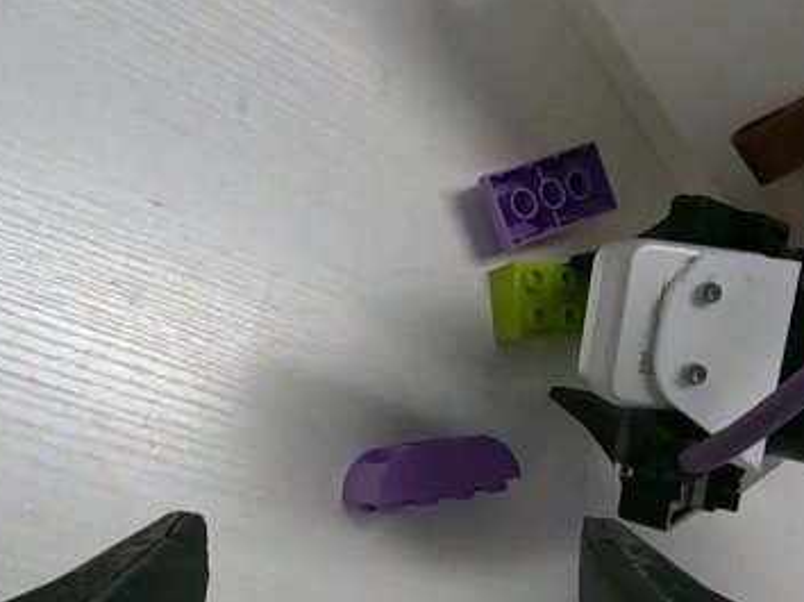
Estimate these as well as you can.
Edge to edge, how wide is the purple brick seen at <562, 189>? 0.029 meters
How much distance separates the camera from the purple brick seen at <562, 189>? 0.378 meters
